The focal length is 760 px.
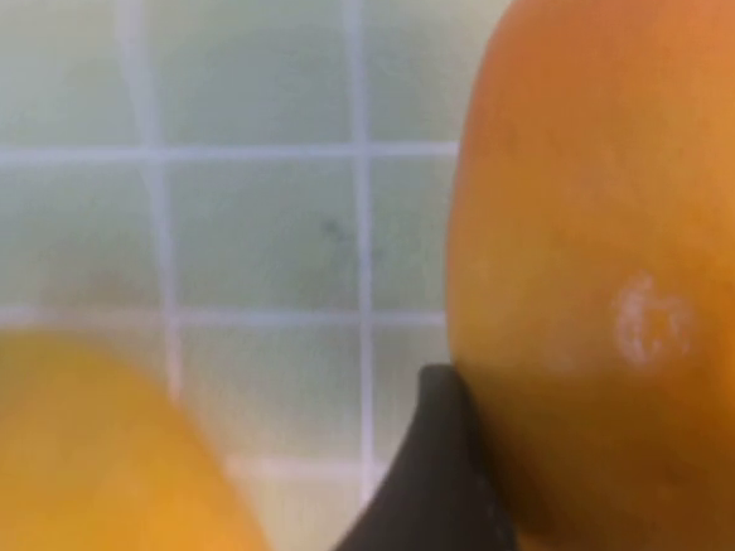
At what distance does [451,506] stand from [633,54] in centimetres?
5.3

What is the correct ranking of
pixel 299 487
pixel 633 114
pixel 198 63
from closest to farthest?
pixel 633 114, pixel 198 63, pixel 299 487

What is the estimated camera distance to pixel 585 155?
8.7 cm

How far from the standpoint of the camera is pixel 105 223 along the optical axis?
0.19 meters

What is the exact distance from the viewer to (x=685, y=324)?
8.0 centimetres

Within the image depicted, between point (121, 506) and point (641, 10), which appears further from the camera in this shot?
point (121, 506)

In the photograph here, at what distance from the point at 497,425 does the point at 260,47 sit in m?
0.12

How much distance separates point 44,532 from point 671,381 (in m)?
0.16

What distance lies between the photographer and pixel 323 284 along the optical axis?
190mm

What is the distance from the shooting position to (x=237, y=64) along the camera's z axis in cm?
17.9

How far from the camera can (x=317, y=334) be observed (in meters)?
0.19

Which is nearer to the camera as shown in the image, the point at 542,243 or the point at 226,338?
the point at 542,243

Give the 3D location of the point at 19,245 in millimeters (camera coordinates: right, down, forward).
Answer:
(-86, -8, 190)

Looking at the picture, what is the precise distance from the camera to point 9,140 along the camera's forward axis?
0.18 m

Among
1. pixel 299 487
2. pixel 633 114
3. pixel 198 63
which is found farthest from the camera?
pixel 299 487

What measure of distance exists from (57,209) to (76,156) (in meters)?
0.01

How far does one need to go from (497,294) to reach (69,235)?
0.430 feet

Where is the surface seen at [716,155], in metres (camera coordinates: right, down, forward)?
(0.036, -0.012, 0.079)

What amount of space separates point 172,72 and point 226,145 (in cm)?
2.1

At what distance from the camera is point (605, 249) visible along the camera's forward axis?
85mm

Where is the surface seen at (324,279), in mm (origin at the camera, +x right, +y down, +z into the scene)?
(-11, 1, 189)

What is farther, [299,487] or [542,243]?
[299,487]

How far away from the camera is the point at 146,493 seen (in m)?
0.19
